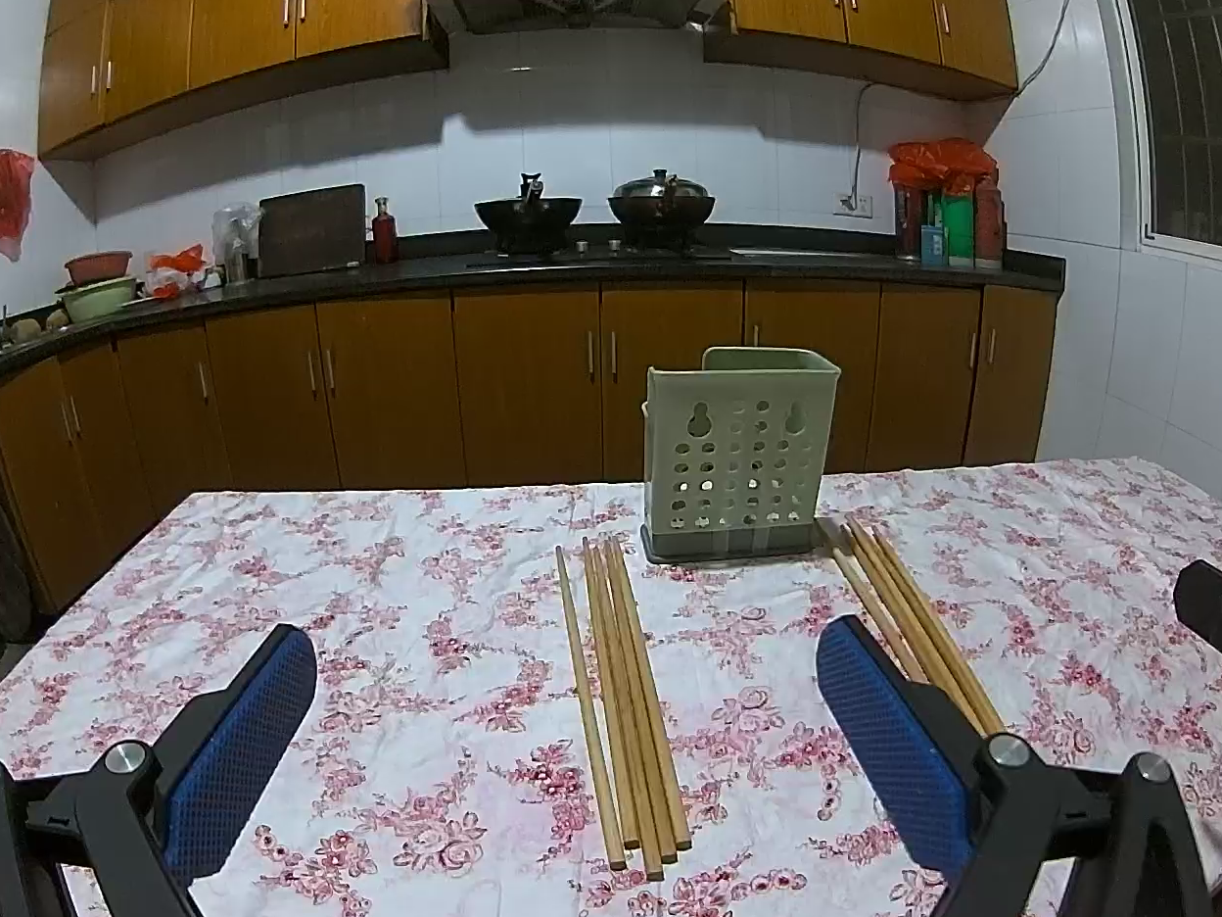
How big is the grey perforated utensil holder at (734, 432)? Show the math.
Actual size ≈ 15.6 cm
Edges: (738, 555), (743, 348)
Size in the image = √((743 − 738)² + (555 − 348)²) = 207 px
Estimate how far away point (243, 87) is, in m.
1.545
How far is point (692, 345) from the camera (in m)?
1.561
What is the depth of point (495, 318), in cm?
153.0
